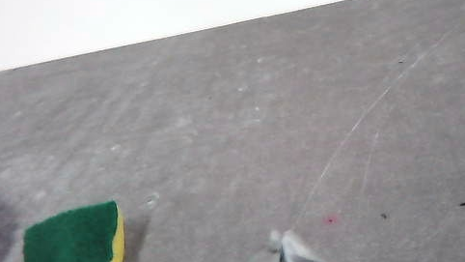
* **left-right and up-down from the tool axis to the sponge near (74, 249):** 13.5 cm to the left and 8.4 cm down
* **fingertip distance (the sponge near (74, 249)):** 20.6 cm
